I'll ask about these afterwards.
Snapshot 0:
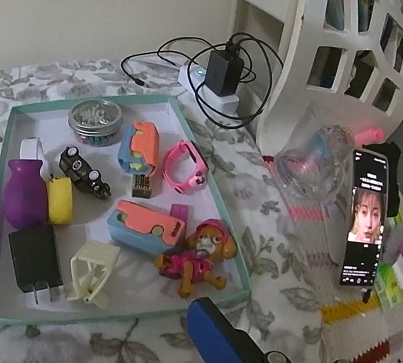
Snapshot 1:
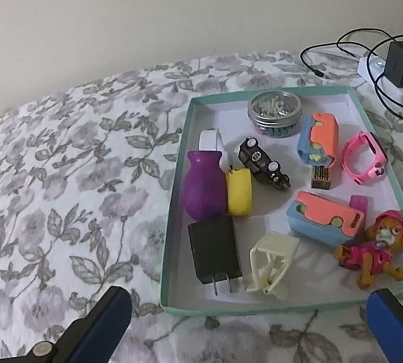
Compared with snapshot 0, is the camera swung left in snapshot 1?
Yes.
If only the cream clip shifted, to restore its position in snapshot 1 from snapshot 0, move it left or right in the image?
Right.
